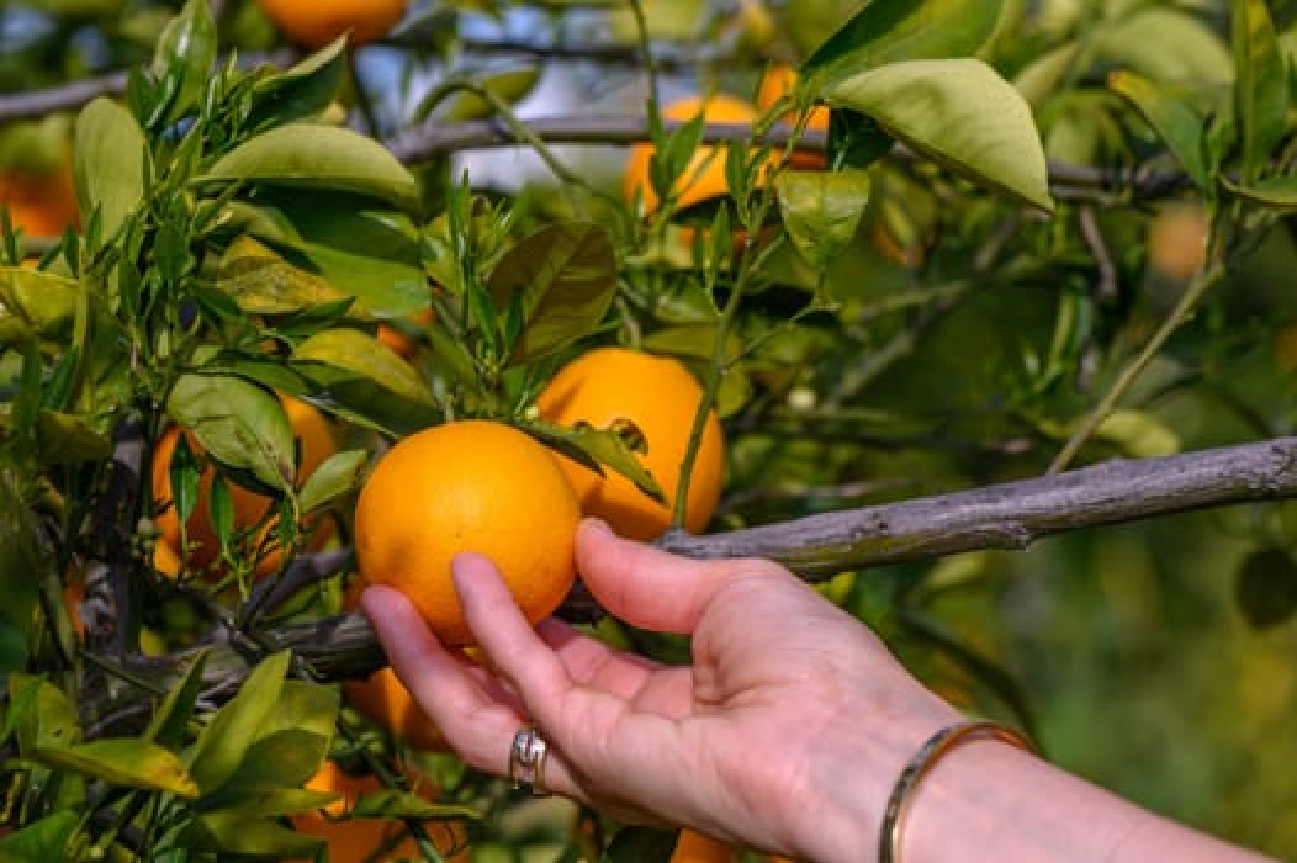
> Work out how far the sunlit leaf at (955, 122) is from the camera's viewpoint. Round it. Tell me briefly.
From the lens, the sunlit leaf at (955, 122) is about 94 cm away.
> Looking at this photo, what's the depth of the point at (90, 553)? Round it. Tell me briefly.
The camera is separated from the point at (90, 553) by 97 cm.
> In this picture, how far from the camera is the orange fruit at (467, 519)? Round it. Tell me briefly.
The orange fruit at (467, 519) has a depth from the camera of 93 cm.
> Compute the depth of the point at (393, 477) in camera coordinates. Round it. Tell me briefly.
Seen from the camera, the point at (393, 477) lies at a depth of 93 cm.
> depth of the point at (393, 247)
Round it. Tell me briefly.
From the lens, the point at (393, 247) is about 100 cm away.
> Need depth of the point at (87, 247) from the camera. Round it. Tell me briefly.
In this image, the depth of the point at (87, 247) is roughly 92 cm.
